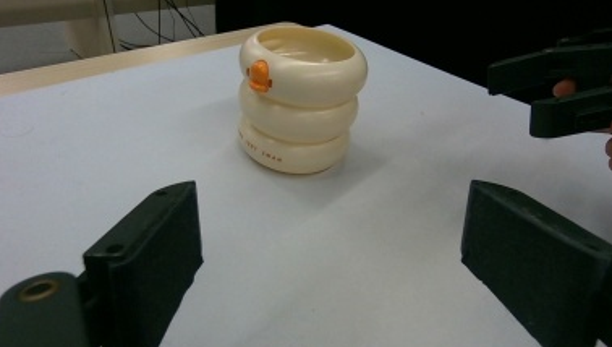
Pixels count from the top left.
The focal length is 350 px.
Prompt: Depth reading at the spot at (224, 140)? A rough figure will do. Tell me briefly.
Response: Looks like 33 cm.

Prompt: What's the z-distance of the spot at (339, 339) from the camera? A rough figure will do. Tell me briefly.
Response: Roughly 20 cm from the viewpoint.

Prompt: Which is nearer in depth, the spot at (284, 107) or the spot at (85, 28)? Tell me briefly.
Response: The spot at (284, 107), I think.

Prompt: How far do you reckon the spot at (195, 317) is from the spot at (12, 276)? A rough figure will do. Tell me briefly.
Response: Roughly 11 cm.

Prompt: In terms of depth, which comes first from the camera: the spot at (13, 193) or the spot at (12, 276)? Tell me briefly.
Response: That would be the spot at (12, 276).

